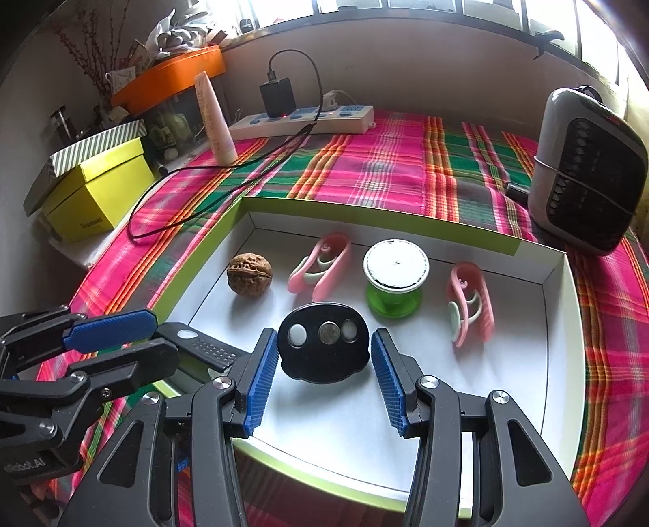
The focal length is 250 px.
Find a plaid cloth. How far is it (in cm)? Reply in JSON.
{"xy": [413, 165], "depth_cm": 24.1}
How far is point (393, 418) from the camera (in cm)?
7.7
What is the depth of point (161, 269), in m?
0.205
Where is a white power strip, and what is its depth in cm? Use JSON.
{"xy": [345, 119], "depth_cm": 30.5}
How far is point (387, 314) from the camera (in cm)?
13.8
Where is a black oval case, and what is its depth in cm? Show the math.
Pixel: (319, 363)
Opposite edges: (322, 302), (323, 383)
Size in the image = sqrt((323 - 322)**2 + (383 - 302)**2) = 81 px
Real size ~ 4.1 cm
Depth = focal length * real size / size in the image = 250 * 4.1 / 81 = 12.7 cm
